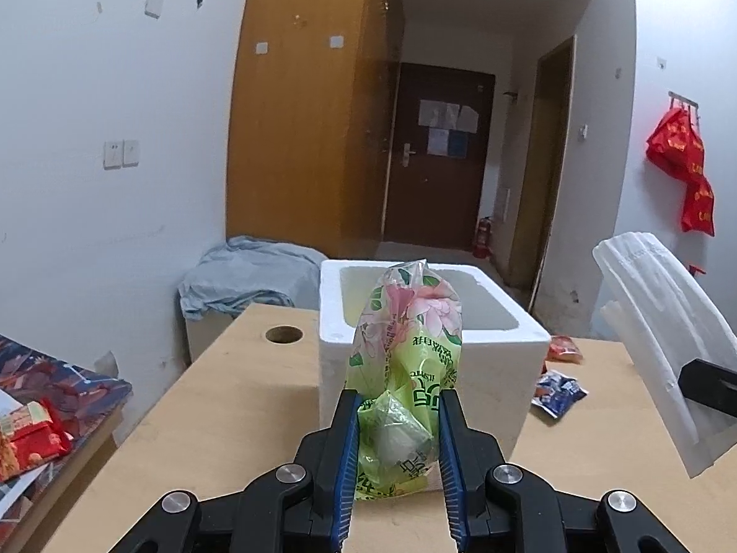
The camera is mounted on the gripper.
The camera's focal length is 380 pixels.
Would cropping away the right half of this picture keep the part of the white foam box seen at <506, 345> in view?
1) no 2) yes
1)
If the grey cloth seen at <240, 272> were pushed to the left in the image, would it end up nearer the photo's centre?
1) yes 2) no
2)
